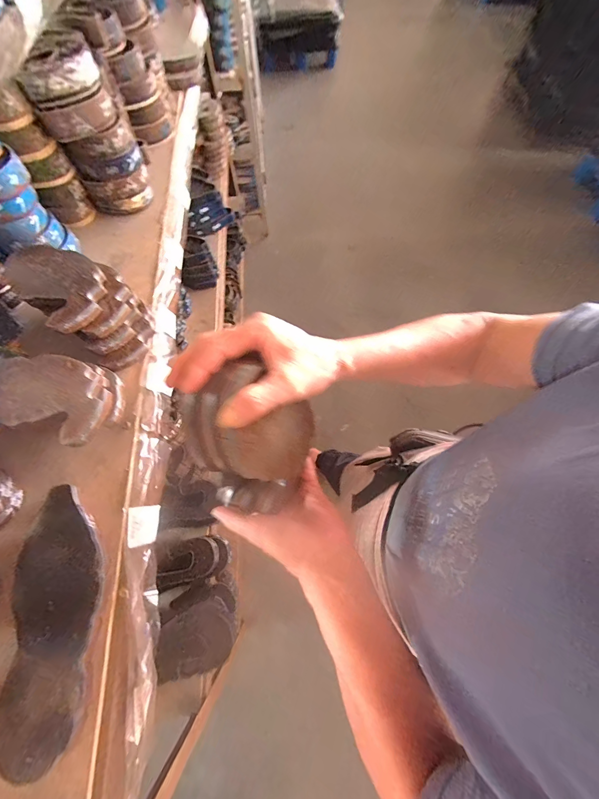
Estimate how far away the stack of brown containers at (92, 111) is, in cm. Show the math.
Endpoints: (41, 36), (140, 211)
Physical size ≈ 37.0 cm
Size in pixels = √((140 − 41)² + (211 − 36)²) = 201 px
Focal length ≈ 310 px
Distance from the camera = focal length × physical size / size in pixels = 310 × 37.0 / 201 = 57.1 cm
